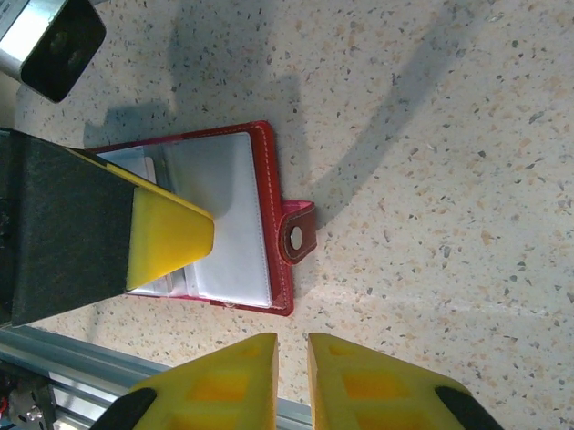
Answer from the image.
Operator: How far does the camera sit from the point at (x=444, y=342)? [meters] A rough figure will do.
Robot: 0.17 m.
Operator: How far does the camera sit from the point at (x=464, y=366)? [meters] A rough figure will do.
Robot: 0.16 m.
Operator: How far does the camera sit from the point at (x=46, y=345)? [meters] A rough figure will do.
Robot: 0.34 m.
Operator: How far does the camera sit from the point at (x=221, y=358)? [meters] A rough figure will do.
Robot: 0.07 m.
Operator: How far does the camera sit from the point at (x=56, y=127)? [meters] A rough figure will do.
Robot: 0.26 m.
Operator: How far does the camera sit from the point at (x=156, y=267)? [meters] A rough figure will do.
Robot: 0.13 m.
